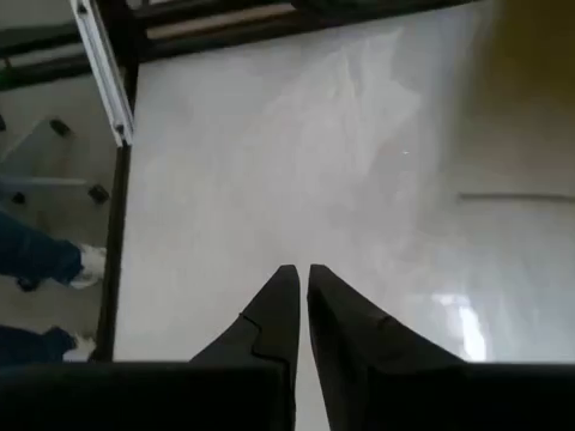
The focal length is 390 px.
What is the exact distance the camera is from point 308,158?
15.07 inches

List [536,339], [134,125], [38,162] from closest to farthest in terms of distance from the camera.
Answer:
[536,339] < [134,125] < [38,162]

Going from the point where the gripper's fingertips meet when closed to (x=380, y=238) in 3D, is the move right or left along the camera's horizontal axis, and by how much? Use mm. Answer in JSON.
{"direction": "right", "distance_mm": 76}

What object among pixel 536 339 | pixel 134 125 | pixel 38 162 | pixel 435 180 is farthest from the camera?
pixel 38 162

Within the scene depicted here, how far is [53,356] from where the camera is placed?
1.046 metres

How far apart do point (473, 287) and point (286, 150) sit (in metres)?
0.208

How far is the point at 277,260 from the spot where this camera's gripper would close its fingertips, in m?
0.244

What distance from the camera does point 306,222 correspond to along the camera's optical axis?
1.184ft

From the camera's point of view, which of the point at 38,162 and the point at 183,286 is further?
the point at 38,162

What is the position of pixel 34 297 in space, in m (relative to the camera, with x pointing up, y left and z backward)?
(-0.280, 0.866, -1.266)

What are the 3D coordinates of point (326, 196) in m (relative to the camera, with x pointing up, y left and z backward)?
(0.017, -0.036, -0.366)

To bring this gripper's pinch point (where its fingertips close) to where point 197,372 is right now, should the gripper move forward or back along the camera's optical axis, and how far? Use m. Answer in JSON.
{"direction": "back", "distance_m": 0.075}

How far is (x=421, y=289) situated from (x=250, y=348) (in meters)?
0.291

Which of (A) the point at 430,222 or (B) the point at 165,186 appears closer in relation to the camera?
(A) the point at 430,222

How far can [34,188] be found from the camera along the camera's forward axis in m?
1.339

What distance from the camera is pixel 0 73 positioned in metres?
0.469

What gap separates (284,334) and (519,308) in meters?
0.308

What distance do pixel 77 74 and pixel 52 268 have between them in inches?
32.48

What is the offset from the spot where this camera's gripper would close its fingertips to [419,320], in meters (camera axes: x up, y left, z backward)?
(-0.065, -0.102, -0.208)

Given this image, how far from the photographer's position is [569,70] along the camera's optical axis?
37.2cm

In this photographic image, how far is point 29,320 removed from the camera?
1240 millimetres

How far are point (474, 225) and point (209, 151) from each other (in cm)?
26.2

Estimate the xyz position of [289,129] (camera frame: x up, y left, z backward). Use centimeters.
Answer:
(8.7, -0.1, -39.8)

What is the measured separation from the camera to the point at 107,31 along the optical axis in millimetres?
396

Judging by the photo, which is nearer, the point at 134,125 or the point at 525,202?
the point at 525,202

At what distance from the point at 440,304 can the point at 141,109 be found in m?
0.370

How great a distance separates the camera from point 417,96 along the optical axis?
388 millimetres
